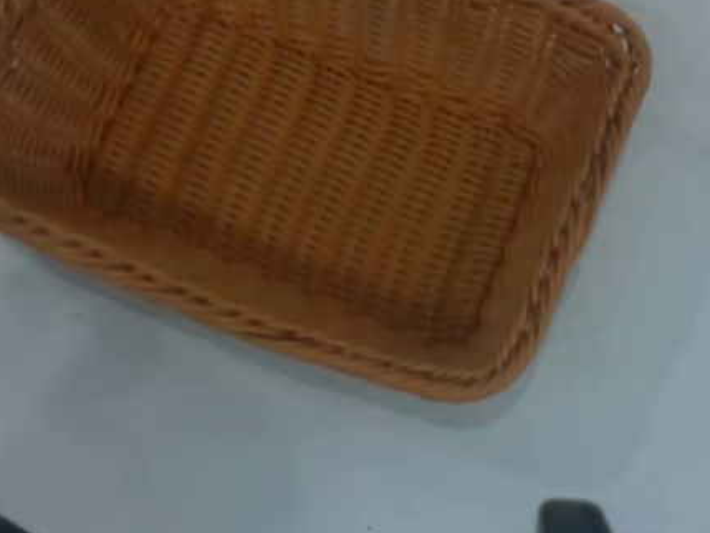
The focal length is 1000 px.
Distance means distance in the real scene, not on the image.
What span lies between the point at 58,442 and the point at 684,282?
328 mm

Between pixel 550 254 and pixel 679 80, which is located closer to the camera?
pixel 550 254

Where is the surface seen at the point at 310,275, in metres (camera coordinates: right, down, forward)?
(-0.023, 0.005, 0.516)

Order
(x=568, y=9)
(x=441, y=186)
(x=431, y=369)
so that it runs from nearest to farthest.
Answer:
1. (x=431, y=369)
2. (x=568, y=9)
3. (x=441, y=186)

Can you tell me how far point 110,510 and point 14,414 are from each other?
0.071 m

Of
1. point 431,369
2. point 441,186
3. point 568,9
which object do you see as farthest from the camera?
point 441,186

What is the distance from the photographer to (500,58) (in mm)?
505

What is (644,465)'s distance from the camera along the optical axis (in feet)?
1.600

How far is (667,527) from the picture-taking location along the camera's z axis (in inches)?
18.84

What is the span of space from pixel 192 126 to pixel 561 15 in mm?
199

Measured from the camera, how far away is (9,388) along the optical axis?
524 mm

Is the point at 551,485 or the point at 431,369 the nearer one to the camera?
the point at 431,369

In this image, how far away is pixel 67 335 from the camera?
52.9cm

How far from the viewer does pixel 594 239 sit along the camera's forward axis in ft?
1.714

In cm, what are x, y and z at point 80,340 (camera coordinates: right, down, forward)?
(-14.1, 3.8, 52.8)

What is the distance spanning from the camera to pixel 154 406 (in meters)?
0.515

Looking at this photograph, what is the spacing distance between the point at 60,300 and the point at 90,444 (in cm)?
7.8

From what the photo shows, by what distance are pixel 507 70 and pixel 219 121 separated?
15.3 cm

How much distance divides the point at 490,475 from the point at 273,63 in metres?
0.246

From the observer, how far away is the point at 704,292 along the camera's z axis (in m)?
0.510

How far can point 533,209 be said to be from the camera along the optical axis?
1.647 feet

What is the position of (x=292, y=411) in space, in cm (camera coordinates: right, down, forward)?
(-3.2, 7.3, 50.9)

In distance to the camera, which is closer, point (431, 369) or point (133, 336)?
point (431, 369)
